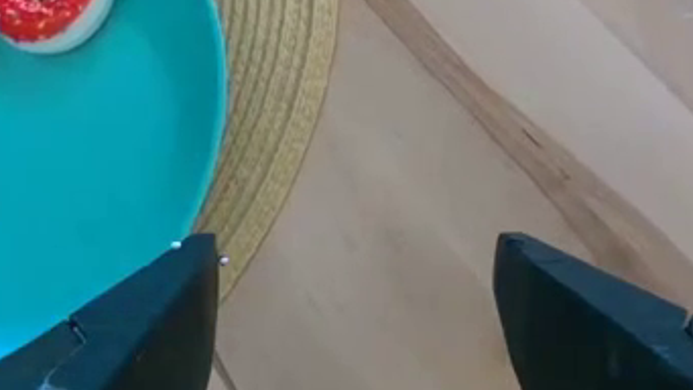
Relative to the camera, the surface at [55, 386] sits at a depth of 6.0 centimeters.
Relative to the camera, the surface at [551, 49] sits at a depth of 22.6 centimeters.
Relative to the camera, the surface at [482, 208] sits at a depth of 21.9 centimeters.
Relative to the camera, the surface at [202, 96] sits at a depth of 22.3 centimeters.
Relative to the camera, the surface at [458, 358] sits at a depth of 21.1 centimeters.
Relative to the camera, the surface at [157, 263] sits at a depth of 9.2 centimeters.
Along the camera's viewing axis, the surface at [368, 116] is 23.0 centimeters out.
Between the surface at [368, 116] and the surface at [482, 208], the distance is 4.9 centimeters.
